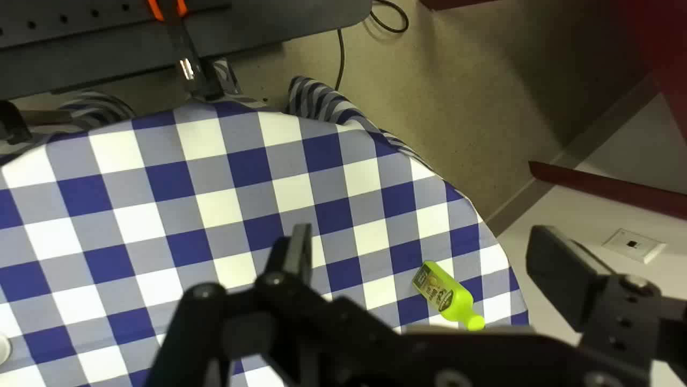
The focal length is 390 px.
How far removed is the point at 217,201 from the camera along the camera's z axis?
1.464 feet

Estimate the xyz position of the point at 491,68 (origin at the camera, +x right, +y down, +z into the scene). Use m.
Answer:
(0.472, -0.411, 1.277)

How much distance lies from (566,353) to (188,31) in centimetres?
42.0

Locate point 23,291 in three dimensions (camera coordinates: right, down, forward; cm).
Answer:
(-34.6, 10.4, 42.4)

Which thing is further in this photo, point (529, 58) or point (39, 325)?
point (529, 58)

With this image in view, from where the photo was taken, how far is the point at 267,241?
1.549 feet

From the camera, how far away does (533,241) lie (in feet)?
0.51

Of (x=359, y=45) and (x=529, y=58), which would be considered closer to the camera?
(x=359, y=45)

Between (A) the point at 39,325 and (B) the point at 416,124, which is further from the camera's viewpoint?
(B) the point at 416,124

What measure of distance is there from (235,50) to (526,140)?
121.9 cm

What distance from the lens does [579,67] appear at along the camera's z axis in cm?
136.1

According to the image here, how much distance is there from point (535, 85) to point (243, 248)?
1232 millimetres

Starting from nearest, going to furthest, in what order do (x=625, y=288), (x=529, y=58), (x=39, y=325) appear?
1. (x=625, y=288)
2. (x=39, y=325)
3. (x=529, y=58)

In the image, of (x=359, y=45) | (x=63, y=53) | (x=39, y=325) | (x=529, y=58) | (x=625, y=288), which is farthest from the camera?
(x=529, y=58)

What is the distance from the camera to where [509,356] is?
0.09 m

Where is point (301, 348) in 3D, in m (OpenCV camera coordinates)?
(-0.011, 0.038, 0.097)

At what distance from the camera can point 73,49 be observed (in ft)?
1.23

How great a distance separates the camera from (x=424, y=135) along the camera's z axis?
1274 mm

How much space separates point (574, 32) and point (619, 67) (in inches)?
9.38

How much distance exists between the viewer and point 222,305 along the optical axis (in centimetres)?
10.3

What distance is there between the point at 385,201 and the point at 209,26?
0.28 m

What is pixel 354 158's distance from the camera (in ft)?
1.54

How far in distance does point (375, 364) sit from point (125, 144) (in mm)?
415
